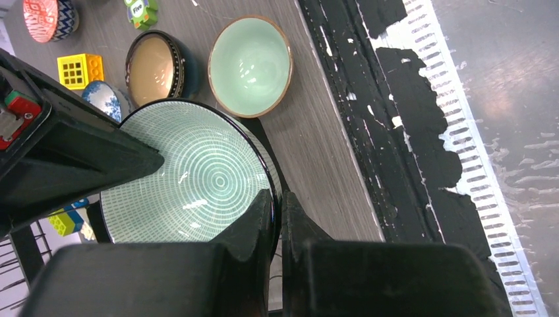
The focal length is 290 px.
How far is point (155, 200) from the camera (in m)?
0.185
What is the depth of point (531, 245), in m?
0.296
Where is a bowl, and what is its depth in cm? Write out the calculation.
Position in the image: (51, 16)
Opposite edges: (25, 21), (78, 21)
Apparent span = 78 − 25 = 53 px
Physical span ≈ 10.4 cm
Distance = focal length × physical span / apparent span = 290 × 10.4 / 53 = 56.9 cm
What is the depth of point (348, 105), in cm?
36.2
